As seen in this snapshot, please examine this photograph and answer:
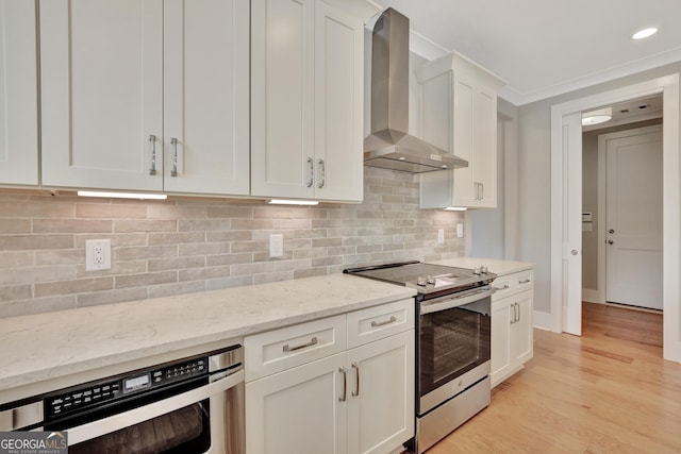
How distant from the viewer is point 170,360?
3.21 feet

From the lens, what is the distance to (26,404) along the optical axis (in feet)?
2.58

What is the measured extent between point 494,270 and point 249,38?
2.13 metres

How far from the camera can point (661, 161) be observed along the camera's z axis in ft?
13.6

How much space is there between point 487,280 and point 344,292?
1049 mm

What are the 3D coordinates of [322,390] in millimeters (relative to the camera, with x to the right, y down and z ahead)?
(-73, 680, 1334)

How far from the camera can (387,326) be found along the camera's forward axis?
1.56 m

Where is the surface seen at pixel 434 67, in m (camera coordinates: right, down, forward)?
(0.73, -1.24, 2.51)

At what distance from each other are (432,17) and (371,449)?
269 cm

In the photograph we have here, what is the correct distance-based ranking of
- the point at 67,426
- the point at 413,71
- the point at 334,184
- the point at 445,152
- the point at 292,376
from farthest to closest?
the point at 413,71 → the point at 445,152 → the point at 334,184 → the point at 292,376 → the point at 67,426

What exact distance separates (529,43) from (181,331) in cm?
322

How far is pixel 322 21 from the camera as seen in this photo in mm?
1681

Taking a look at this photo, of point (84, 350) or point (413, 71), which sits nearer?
point (84, 350)

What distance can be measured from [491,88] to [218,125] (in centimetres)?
241

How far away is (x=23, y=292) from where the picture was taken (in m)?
1.23

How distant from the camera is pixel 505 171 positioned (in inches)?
157

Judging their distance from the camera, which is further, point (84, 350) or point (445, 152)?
point (445, 152)

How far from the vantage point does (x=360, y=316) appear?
146cm

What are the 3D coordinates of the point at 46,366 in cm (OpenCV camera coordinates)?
(-74, 35, 81)

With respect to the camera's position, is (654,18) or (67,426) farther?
(654,18)

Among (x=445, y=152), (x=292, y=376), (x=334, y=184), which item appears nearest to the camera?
(x=292, y=376)

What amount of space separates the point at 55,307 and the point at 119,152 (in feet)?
2.29

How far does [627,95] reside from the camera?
10.2ft
